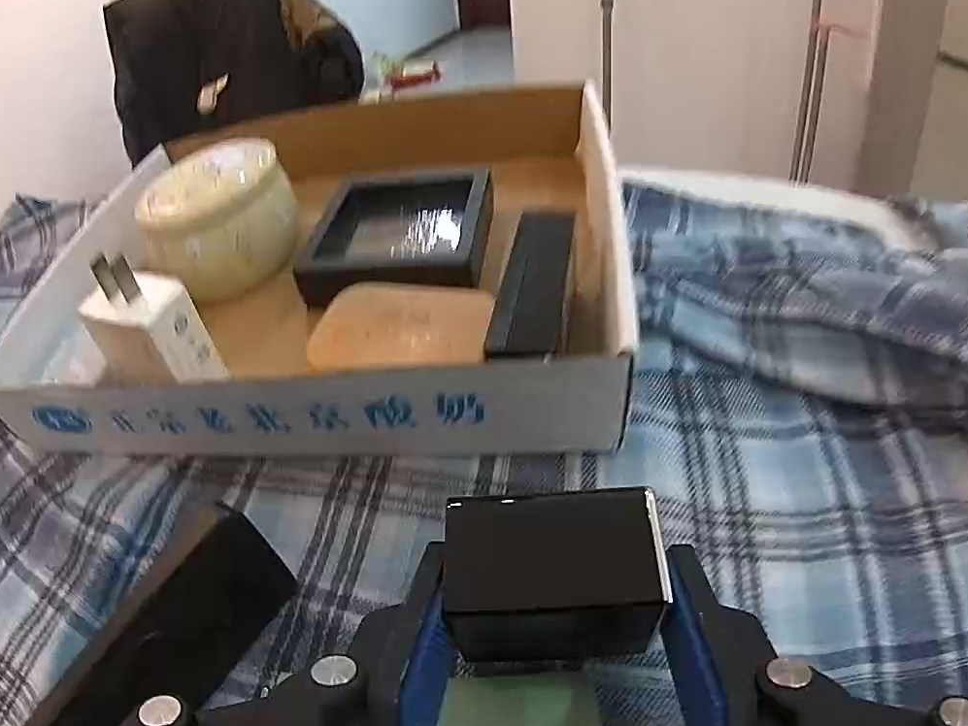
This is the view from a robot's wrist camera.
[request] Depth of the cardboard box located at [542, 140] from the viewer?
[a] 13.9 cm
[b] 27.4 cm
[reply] [b] 27.4 cm
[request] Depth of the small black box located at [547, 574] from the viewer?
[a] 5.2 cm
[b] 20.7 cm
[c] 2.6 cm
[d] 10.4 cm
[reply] [d] 10.4 cm
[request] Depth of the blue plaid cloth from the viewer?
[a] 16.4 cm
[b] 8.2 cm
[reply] [a] 16.4 cm
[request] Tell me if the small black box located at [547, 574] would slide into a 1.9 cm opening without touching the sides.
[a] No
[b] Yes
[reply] [a] No
